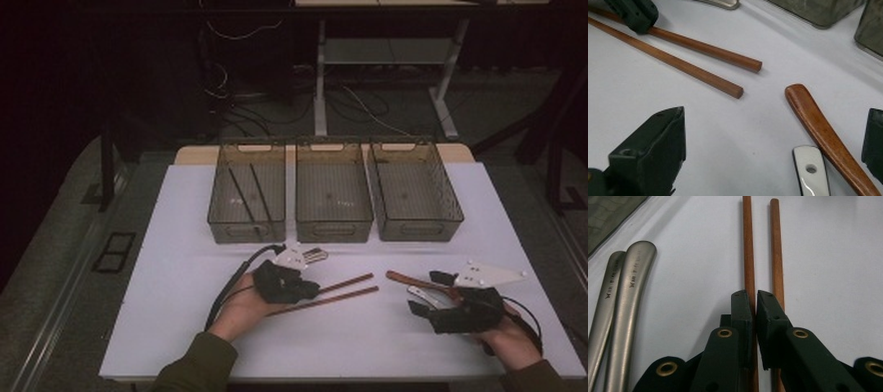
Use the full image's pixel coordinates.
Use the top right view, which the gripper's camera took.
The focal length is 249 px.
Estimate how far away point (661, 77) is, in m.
0.198
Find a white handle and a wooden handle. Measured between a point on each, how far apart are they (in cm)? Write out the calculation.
White handle: at (812, 193), depth ≈ 12.4 cm
Wooden handle: at (827, 137), depth ≈ 15.0 cm
Difference across the image ≈ 2.9 cm
Depth difference = 15.0 - 12.4 = 2.6 cm
Total distance = √(difference across the image² + depth difference²) = √(2.9² + 2.6²) = 3.9 cm
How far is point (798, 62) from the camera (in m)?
0.201
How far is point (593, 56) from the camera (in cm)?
21.9
